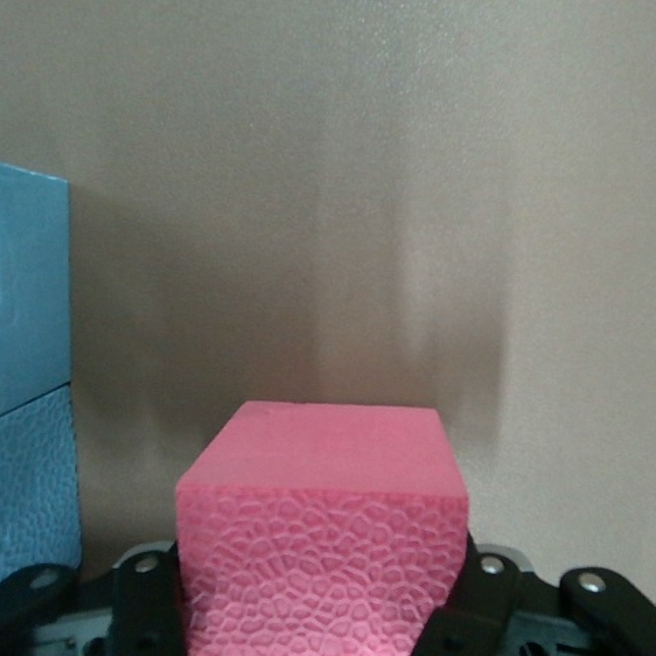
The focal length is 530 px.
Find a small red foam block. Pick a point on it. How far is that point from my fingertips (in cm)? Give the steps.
Where the fingertips would meet: pixel (333, 534), depth ≈ 16.4 cm
Small red foam block: pixel (324, 513), depth ≈ 10.7 cm
Ahead = object depth - fingertip depth = 10.7 - 16.4 = -5.7 cm
Right of the fingertips ≈ 0.2 cm
Down from the fingertips ≈ -2.6 cm
Straight-line distance = √(ahead² + right² + down²) = √((-5.7)² + 0.2² + (-2.6)²) = 6.3 cm
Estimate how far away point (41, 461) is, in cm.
14.6
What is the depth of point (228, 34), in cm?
14.8
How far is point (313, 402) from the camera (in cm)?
16.5
